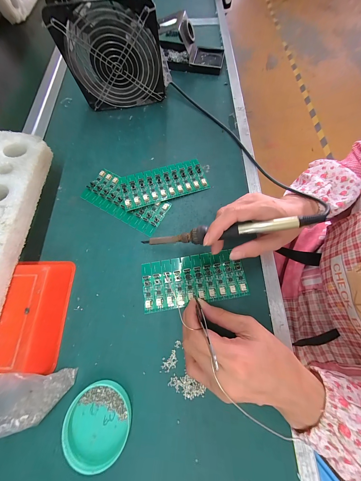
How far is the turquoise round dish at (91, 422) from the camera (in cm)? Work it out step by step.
Opposite edges: (95, 382), (95, 474)
True span ≈ 9.9 cm
Apparent span = 474 - 382 = 92 px
Focal length ≈ 180 px
Distance = focal length × true span / apparent span = 180 × 9.9 / 92 = 19.4 cm
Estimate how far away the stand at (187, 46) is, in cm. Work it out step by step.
Opposite edges: (161, 18), (217, 75)
True span ≈ 17.3 cm
Apparent span = √((217 - 161)² + (75 - 18)²) = 80 px
Distance = focal length × true span / apparent span = 180 × 17.3 / 80 = 38.9 cm
